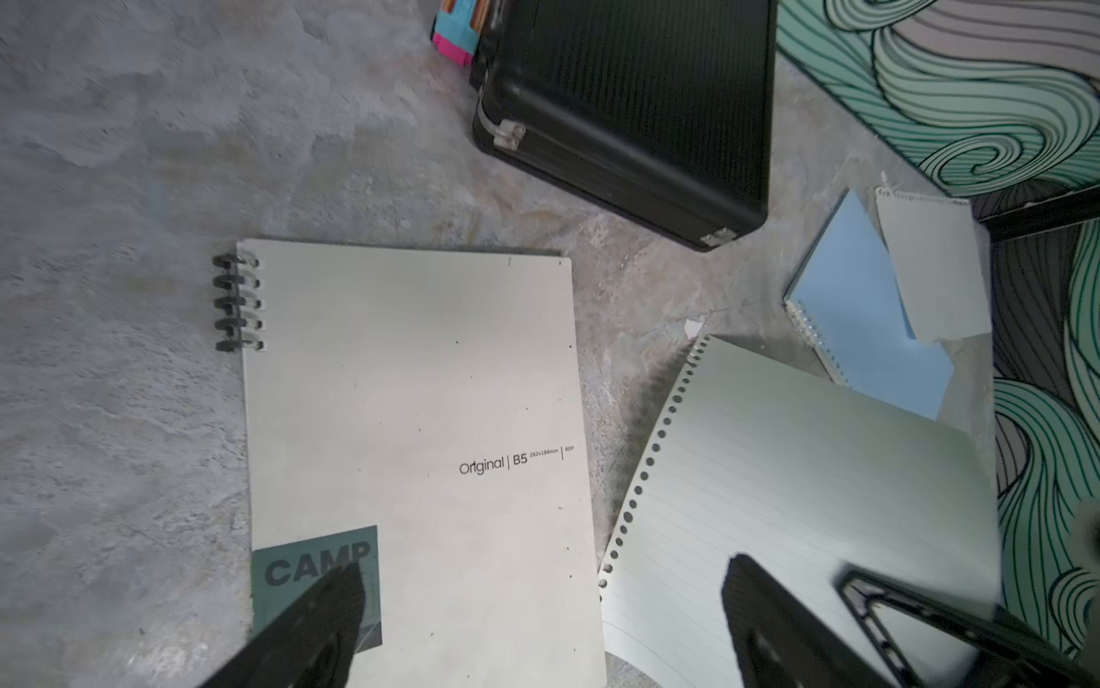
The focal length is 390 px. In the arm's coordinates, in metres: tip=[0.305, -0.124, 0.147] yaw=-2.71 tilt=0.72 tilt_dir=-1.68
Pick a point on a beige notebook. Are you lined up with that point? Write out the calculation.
Beige notebook: at (416, 417)
Where the gripper would land if lowered straight down: (444, 473)
Gap right in the picture ≈ -0.016 m
Gap up in the picture ≈ 0.030 m
Picture right, in the arm's axes = (cos(yaw), sin(yaw)) = (cos(-2.71), sin(-2.71)) = (-0.908, -0.418)
Picture up, in the arm's axes = (-sin(yaw), cos(yaw)) = (0.418, -0.908)
Move = gap right × picture right + gap up × picture up = -0.016 × (-0.908, -0.418) + 0.030 × (0.418, -0.908) = (0.027, -0.021) m
Goal = tip + move = (0.305, -0.124) + (0.027, -0.021) = (0.332, -0.145) m
Length of the move = √(0.027² + (-0.021)²) = 0.034 m
Lined up (within 0.02 m)? 0.034 ≥ 0.02, so no
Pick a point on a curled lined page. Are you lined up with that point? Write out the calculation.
Curled lined page: at (773, 488)
Where the gripper would land if lowered straight down: (444, 473)
Gap right in the picture ≈ 0.190 m
Gap up in the picture ≈ -0.013 m
Picture right, in the arm's axes = (cos(yaw), sin(yaw)) = (cos(-2.71), sin(-2.71)) = (-0.908, -0.418)
Picture up, in the arm's axes = (-sin(yaw), cos(yaw)) = (0.418, -0.908)
Move = gap right × picture right + gap up × picture up = 0.190 × (-0.908, -0.418) + (-0.013) × (0.418, -0.908) = (-0.178, -0.068) m
Goal = tip + move = (0.305, -0.124) + (-0.178, -0.068) = (0.127, -0.192) m
Length of the move = √((-0.178)² + (-0.068)²) = 0.191 m
Lined up (within 0.02 m)? 0.191 ≥ 0.02, so no
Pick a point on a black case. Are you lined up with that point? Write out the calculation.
Black case: at (624, 107)
Where the gripper would land if lowered straight down: (444, 473)
Gap right in the picture ≈ 0.090 m
Gap up in the picture ≈ 0.201 m
Picture right, in the arm's axes = (cos(yaw), sin(yaw)) = (cos(-2.71), sin(-2.71)) = (-0.908, -0.418)
Picture up, in the arm's axes = (-sin(yaw), cos(yaw)) = (0.418, -0.908)
Move = gap right × picture right + gap up × picture up = 0.090 × (-0.908, -0.418) + 0.201 × (0.418, -0.908) = (0.002, -0.220) m
Goal = tip + move = (0.305, -0.124) + (0.002, -0.220) = (0.307, -0.344) m
Length of the move = √(0.002² + (-0.220)²) = 0.220 m
Lined up (within 0.02 m)? 0.220 ≥ 0.02, so no
